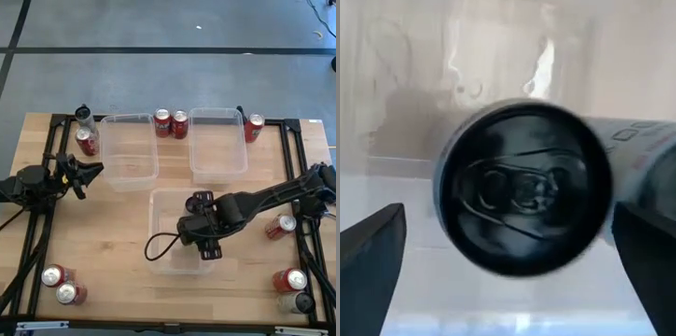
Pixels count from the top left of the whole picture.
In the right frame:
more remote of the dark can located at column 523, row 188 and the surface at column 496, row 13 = the surface at column 496, row 13
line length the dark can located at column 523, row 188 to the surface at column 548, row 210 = 1.1 centimeters
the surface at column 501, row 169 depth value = 10.3 centimeters
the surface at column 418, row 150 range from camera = 24.5 centimeters
